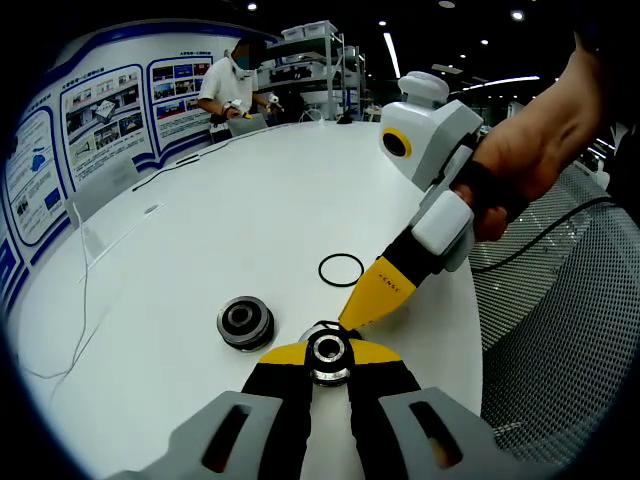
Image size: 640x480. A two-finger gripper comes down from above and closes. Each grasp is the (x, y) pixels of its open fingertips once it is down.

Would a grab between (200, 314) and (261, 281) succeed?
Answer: No

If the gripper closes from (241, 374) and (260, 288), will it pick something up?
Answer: Yes

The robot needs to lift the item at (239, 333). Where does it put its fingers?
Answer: [[214, 347], [282, 305]]

